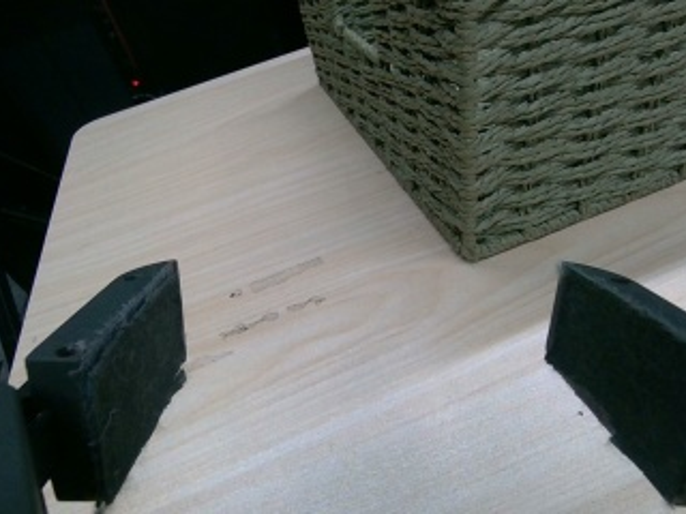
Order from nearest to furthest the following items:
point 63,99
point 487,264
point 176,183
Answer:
point 487,264
point 176,183
point 63,99

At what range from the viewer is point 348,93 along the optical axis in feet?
1.086

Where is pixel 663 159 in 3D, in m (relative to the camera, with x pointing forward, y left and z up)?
(0.222, -0.150, 0.046)

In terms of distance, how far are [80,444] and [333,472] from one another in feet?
0.384

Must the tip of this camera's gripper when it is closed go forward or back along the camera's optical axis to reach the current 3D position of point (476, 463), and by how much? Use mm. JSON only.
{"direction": "forward", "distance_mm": 46}

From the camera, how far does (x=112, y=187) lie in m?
0.357

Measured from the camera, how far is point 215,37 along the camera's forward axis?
1.085 metres

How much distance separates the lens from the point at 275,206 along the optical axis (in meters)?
0.294

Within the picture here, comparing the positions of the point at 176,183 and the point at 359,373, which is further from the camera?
the point at 176,183

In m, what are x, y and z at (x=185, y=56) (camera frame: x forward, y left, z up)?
(1.099, 0.378, 0.481)

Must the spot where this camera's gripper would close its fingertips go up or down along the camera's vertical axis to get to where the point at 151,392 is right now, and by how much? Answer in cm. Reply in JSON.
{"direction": "down", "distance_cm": 1.7}

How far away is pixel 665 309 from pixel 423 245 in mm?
165

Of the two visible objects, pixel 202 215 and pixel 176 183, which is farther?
pixel 176 183

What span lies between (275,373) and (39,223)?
3.339 ft

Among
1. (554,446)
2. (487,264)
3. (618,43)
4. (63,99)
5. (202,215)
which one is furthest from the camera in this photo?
(63,99)

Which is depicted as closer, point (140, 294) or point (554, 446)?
point (140, 294)

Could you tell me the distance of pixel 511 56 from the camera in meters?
0.170

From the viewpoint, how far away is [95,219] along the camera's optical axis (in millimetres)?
327

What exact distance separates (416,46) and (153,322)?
16.4cm

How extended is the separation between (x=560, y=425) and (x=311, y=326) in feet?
0.354

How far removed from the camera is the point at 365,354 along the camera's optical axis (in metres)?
0.200

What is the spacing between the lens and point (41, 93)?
1016 millimetres

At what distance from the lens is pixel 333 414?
7.20 inches

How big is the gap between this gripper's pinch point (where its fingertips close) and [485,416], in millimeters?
90

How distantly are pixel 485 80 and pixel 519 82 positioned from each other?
0.048 feet

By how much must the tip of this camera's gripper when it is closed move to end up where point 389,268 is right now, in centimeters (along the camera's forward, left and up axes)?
(12.1, -1.8, 0.2)

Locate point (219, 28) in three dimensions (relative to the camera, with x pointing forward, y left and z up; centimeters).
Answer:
(107.7, 28.9, 53.5)
